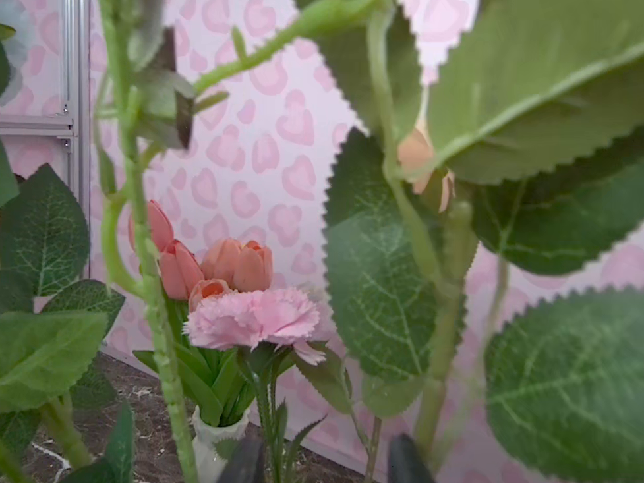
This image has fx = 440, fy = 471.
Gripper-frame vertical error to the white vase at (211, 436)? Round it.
It's 0.26 meters down in the gripper's frame.
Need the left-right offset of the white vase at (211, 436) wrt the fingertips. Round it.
It comes to 0.10 meters left.
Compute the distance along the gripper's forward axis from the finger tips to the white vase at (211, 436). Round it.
Approx. 0.20 meters.
